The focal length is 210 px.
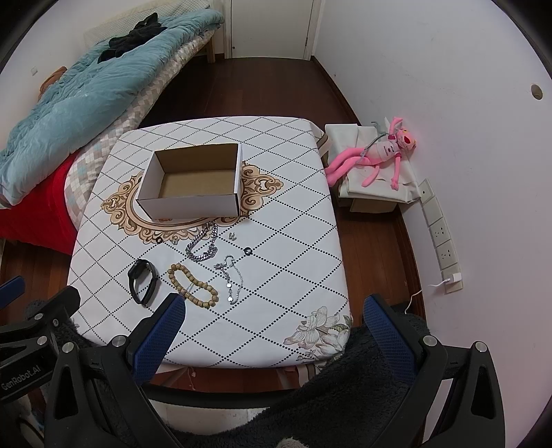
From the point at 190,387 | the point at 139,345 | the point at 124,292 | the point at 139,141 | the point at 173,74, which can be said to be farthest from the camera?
the point at 173,74

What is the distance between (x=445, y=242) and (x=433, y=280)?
159 mm

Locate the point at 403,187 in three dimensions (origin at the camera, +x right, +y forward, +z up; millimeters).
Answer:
(540, 758, 194)

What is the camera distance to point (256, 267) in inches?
13.52

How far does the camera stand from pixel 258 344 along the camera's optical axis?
0.960ft

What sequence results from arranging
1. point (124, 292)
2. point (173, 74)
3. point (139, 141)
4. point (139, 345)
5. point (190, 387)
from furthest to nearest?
1. point (173, 74)
2. point (190, 387)
3. point (139, 141)
4. point (124, 292)
5. point (139, 345)

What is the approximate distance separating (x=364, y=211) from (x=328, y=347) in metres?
0.67

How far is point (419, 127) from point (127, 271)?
103.5 centimetres

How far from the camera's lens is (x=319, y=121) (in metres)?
1.22

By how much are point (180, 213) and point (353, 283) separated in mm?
700

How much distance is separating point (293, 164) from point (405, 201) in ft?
1.95

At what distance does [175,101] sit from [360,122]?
1.33m

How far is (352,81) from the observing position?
3.551ft

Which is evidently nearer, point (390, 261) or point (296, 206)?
point (296, 206)

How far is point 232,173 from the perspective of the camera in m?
0.42

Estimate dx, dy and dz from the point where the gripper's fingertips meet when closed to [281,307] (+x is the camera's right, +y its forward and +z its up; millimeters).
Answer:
(10, 190, -78)

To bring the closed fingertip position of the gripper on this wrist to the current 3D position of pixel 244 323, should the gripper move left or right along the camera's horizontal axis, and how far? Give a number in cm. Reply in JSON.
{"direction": "left", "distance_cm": 4.8}

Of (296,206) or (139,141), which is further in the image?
(139,141)

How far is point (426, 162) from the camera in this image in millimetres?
639

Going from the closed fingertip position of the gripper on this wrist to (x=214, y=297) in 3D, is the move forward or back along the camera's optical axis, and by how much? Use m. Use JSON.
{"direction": "forward", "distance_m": 0.183}

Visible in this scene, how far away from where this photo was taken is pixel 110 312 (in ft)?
0.92

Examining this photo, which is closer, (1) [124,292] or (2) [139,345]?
(2) [139,345]

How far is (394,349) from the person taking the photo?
2.79 inches

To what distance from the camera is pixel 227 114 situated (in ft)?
3.89

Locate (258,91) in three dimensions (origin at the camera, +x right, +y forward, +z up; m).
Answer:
(-0.116, 1.338, 1.075)

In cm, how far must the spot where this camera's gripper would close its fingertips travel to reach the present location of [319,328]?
22.3

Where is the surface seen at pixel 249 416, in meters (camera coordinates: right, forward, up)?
(-0.041, 0.250, -0.298)
